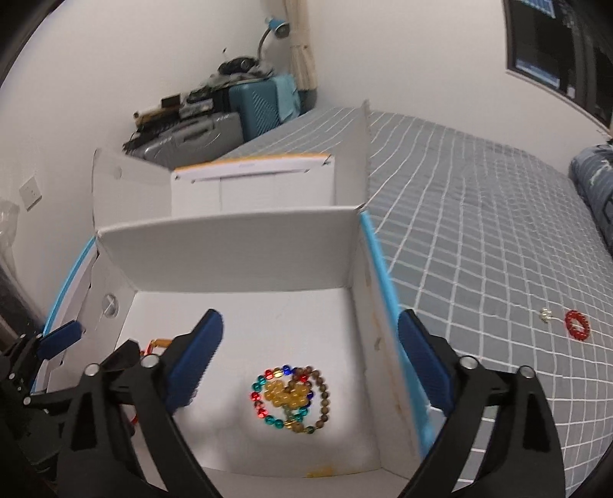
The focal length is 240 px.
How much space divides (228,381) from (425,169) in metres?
0.714

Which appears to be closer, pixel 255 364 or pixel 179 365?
pixel 179 365

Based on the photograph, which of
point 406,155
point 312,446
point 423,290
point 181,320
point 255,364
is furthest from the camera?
point 406,155

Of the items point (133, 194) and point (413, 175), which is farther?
point (413, 175)

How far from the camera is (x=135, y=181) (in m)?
0.301

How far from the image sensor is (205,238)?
23.3cm

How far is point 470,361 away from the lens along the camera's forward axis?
66 millimetres

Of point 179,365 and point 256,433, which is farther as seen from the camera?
point 256,433

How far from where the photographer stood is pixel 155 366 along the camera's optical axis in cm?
6.1

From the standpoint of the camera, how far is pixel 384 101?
3.164ft

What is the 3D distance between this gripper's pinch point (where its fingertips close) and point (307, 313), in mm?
150

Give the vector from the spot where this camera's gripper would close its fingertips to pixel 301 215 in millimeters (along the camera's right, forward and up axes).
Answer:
(-12, 93, 68)

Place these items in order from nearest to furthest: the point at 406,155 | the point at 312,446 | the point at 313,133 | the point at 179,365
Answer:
the point at 179,365 < the point at 312,446 < the point at 406,155 < the point at 313,133

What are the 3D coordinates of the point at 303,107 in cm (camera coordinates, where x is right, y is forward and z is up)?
(-5.1, 115.0, 79.2)

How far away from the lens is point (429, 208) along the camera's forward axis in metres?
0.468

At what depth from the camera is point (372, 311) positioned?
188 millimetres

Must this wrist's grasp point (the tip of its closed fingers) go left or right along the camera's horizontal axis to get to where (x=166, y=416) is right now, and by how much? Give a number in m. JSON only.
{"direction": "left", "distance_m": 0.042}

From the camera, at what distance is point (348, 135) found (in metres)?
0.301

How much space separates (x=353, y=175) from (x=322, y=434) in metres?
0.290

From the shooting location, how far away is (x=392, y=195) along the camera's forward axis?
50.7 centimetres

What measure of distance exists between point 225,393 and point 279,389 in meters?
0.058

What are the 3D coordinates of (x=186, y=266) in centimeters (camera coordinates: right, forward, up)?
(-15.6, 26.0, -2.1)

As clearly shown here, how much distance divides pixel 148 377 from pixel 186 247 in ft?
0.685

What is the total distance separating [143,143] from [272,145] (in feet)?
1.562

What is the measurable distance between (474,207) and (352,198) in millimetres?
401

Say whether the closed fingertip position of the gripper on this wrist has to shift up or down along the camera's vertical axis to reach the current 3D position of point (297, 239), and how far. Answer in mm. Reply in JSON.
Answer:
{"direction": "up", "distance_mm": 46}

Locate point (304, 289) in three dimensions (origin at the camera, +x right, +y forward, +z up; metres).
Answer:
(-0.011, 0.297, -0.051)
